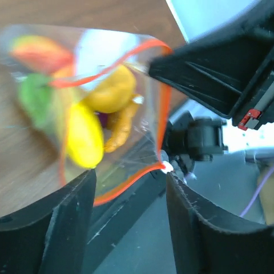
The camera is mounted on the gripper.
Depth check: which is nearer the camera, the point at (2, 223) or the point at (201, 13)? the point at (2, 223)
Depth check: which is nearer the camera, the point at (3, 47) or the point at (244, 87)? the point at (244, 87)
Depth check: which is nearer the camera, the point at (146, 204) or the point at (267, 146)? the point at (267, 146)
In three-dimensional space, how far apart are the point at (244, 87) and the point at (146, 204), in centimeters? approx. 37.7 cm
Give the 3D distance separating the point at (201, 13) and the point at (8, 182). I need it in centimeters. approx. 62.5 cm
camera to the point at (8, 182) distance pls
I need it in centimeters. approx. 34.4 cm
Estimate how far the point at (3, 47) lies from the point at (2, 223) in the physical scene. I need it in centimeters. approx. 37.9 cm
